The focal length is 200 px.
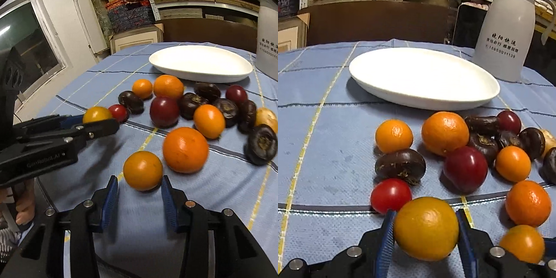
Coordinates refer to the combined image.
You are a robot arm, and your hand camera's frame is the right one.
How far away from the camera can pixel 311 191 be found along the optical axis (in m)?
0.153

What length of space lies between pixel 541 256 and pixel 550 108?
15.93 inches

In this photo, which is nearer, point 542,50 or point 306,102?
point 306,102

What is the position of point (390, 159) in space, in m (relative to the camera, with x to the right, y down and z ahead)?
(-0.021, 0.016, 0.150)

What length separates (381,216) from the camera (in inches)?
5.76

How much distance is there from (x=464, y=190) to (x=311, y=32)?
1.207m

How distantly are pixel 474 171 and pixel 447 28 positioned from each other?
1200mm

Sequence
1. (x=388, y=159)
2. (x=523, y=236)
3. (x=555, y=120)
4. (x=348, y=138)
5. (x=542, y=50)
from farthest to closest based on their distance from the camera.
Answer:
(x=542, y=50)
(x=555, y=120)
(x=348, y=138)
(x=388, y=159)
(x=523, y=236)

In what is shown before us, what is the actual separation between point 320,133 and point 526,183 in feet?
0.732

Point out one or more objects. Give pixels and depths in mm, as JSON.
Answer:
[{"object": "frosted white jug", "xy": [508, 25], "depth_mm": 379}, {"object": "white oval plate", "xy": [425, 76], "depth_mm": 363}, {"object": "small red tomato", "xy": [391, 195], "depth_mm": 136}, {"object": "yellow-orange citrus", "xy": [426, 228], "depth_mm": 88}]

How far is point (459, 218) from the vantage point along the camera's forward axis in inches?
4.05

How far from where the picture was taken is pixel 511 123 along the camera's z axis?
0.235 m

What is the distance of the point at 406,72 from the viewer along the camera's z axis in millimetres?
367

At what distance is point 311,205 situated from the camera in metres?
0.143

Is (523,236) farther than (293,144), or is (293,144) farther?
(293,144)

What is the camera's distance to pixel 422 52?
1.370 ft

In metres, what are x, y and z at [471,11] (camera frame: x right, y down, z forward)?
(0.322, -0.810, 1.009)

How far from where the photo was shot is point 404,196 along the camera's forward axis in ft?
0.458
